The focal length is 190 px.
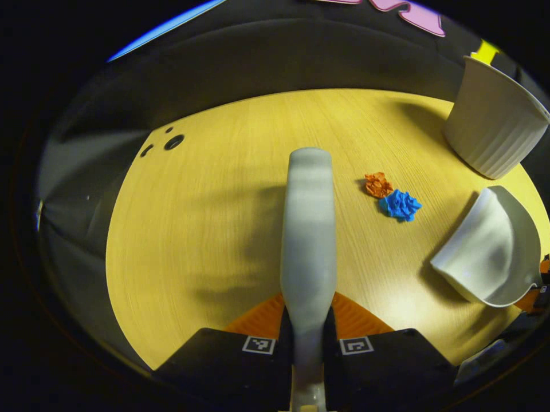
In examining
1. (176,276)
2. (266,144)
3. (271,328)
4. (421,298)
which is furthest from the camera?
(266,144)

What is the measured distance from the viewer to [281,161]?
260 mm

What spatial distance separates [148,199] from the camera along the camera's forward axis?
0.907ft

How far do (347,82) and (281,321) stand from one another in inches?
21.04

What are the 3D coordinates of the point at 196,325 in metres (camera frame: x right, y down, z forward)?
(-0.107, 0.164, 0.166)

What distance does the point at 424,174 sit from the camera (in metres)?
0.213

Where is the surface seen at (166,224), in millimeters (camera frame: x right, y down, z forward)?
(-166, 29, 242)

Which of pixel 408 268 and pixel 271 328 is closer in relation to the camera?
pixel 271 328

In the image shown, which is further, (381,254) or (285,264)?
(381,254)

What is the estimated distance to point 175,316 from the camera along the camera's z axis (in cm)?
17.3

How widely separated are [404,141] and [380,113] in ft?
0.346

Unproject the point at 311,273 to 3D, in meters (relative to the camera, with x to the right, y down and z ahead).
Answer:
(0.020, 0.045, 0.099)

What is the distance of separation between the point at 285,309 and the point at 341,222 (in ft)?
0.431

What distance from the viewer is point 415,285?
14.2cm

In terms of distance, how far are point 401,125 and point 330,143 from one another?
179 millimetres

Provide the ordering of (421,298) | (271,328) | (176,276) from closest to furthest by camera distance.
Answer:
(271,328) < (421,298) < (176,276)

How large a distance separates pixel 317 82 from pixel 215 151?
0.316 metres

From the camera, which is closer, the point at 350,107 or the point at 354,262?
the point at 354,262

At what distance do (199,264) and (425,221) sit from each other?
11.53 inches

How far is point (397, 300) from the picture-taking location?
0.459 ft

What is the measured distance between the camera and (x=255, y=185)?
245mm

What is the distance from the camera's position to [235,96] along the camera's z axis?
374 mm

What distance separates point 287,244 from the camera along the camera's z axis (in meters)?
0.111
